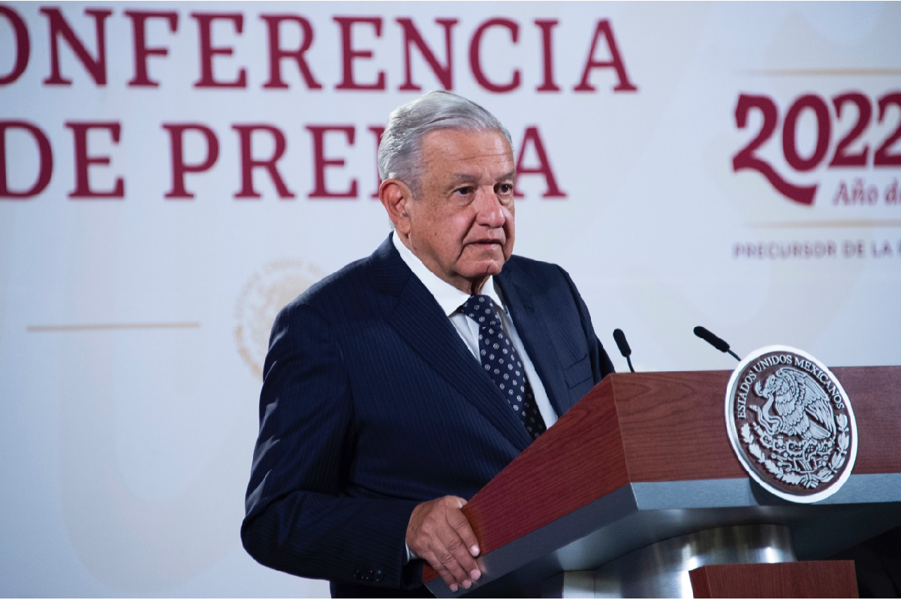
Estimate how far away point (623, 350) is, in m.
6.53
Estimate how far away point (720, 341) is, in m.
6.42
